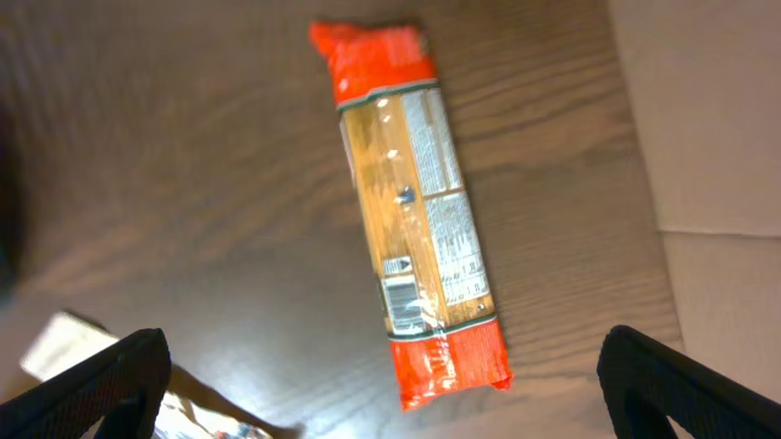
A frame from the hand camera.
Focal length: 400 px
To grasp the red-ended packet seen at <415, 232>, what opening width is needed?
Around 8.1 cm across.
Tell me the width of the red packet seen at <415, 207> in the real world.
8.1 cm
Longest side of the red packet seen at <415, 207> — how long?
Roughly 28.0 cm at its longest.
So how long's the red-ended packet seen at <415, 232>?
About 28.1 cm.
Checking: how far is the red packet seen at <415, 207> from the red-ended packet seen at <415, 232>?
Just about 1.8 cm.
